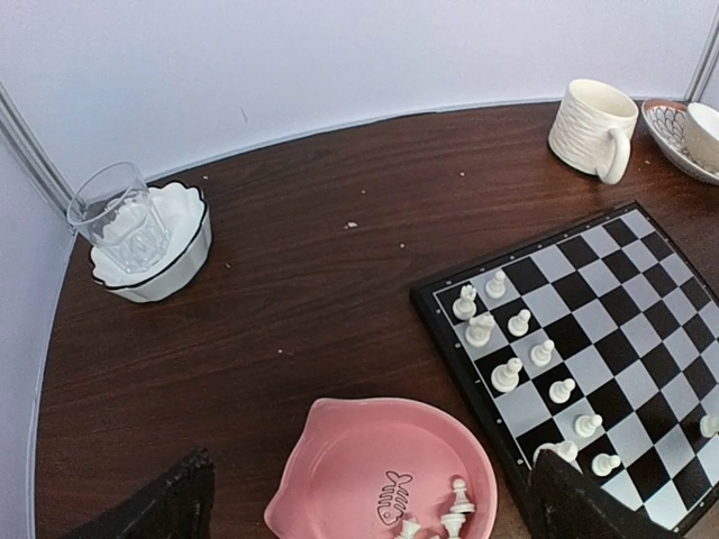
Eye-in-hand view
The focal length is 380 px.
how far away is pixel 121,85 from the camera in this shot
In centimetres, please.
35.9 cm

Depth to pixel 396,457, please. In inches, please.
9.1 in

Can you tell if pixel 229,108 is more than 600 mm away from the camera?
no

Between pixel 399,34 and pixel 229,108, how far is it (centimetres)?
23.7 cm

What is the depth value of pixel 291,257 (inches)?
13.7 in

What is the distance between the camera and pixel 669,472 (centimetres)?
19.1 cm

